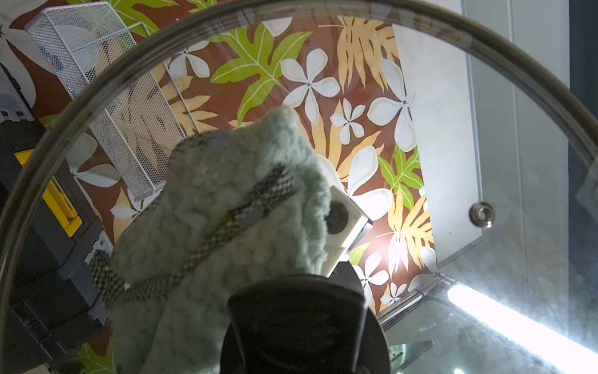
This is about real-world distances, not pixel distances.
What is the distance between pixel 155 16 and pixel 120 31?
6.8 centimetres

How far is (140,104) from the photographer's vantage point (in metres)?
0.594

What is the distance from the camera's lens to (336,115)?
73.2cm

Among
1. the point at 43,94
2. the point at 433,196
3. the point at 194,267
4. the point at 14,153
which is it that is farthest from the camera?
the point at 433,196

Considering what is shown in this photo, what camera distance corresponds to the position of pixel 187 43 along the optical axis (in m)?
0.155

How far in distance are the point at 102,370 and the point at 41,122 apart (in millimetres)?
486

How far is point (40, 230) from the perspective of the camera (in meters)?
0.390

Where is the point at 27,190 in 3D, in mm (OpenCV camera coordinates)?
(-121, 2, 136)

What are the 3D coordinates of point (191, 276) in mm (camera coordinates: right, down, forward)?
(-45, 35, 124)

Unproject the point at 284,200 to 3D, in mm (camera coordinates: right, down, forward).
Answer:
(-6, 6, 127)

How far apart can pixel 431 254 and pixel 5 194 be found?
3.111ft

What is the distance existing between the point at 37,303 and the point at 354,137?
661mm

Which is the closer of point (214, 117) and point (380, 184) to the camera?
point (214, 117)

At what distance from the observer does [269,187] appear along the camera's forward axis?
127 millimetres

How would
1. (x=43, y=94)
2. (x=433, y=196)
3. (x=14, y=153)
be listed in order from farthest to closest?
1. (x=433, y=196)
2. (x=43, y=94)
3. (x=14, y=153)

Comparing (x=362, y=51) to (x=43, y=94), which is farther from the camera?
(x=362, y=51)

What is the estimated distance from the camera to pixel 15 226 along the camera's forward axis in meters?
0.134

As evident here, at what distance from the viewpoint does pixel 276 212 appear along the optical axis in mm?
124

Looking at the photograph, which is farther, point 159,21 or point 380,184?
point 380,184

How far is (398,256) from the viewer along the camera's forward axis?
2.798 ft

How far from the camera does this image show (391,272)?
0.850m

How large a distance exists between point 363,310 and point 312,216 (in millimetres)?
53
